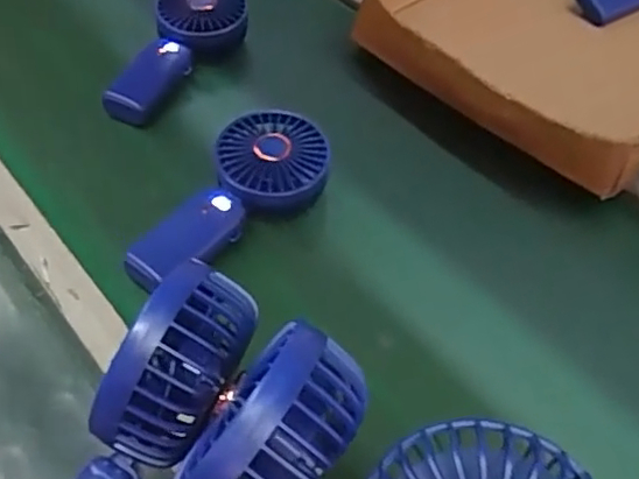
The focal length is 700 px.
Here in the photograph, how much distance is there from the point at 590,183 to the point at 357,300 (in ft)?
0.68

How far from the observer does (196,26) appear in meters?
0.64

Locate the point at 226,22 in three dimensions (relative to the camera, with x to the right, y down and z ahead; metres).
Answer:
(-0.088, -0.200, 0.638)

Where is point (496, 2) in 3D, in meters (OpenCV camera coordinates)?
(0.194, -0.269, 0.830)

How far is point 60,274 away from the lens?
0.47 m

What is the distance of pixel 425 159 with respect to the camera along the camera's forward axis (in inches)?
25.13

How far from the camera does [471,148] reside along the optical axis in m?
0.64

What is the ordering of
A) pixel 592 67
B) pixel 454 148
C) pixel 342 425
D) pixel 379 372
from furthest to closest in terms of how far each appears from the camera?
pixel 592 67 → pixel 454 148 → pixel 379 372 → pixel 342 425

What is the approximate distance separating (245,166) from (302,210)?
58 mm

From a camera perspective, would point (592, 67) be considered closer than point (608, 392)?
No

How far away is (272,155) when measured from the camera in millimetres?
528

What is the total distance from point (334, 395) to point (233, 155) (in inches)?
11.95

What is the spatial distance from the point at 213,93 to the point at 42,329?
28.3 centimetres

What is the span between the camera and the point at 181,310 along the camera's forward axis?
0.908 feet

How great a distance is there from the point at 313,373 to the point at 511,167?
0.41 m

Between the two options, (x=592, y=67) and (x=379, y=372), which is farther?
(x=592, y=67)

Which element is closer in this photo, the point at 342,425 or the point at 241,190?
the point at 342,425

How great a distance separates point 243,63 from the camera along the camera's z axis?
66.3 centimetres

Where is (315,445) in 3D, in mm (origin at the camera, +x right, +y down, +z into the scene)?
(-3, 73, 251)

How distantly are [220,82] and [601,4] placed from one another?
390mm

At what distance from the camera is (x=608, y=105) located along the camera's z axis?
0.88 metres

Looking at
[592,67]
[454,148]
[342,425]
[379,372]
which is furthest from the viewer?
[592,67]

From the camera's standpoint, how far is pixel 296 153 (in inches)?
21.02
